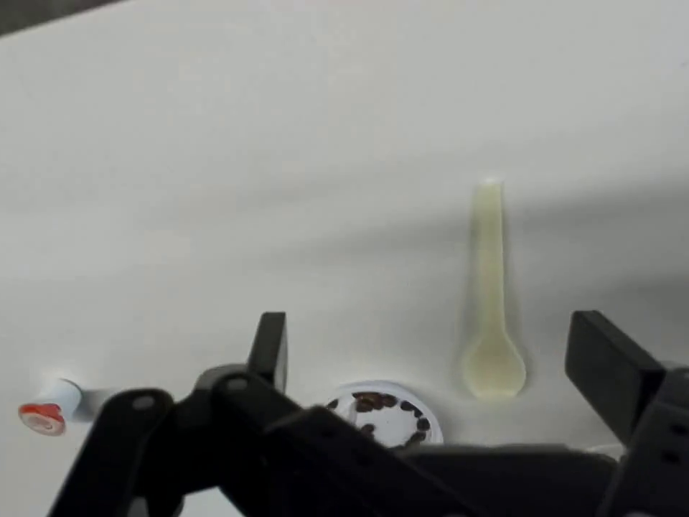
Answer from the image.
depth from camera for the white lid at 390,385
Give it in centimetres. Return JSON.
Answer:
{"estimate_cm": 35.1}
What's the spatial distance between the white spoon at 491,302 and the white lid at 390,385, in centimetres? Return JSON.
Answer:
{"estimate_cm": 9.2}
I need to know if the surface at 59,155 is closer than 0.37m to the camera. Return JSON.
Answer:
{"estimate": true}
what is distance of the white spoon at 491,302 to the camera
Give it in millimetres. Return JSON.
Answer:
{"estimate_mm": 308}
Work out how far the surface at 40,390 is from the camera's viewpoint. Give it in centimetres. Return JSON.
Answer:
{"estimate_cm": 40.5}
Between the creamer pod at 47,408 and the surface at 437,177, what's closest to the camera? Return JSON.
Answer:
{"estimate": "surface at 437,177"}
